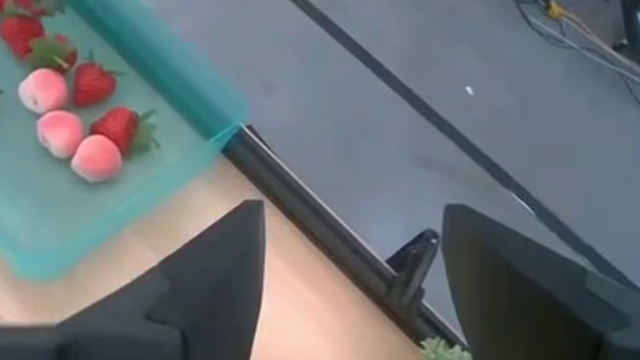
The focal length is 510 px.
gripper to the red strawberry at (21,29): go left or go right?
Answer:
left
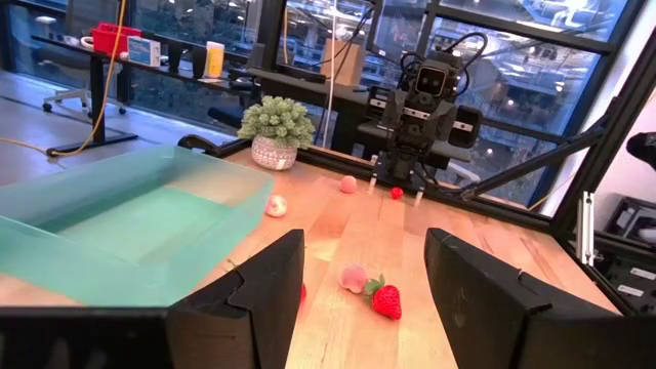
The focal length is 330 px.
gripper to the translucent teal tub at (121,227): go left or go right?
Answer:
left
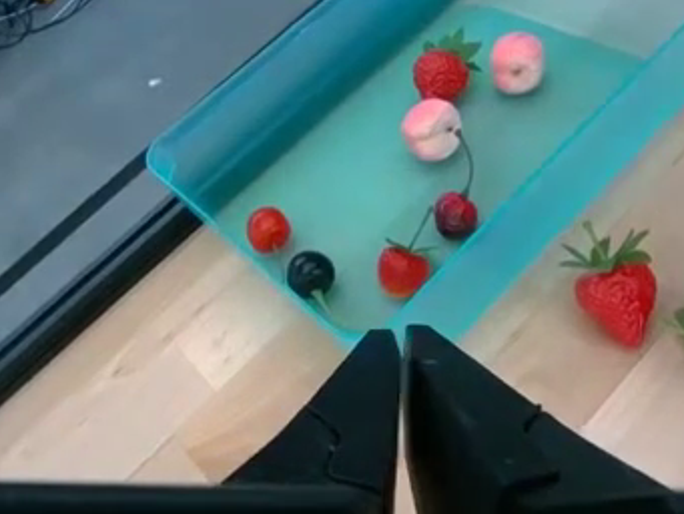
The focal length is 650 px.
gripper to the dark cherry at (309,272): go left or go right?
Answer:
left
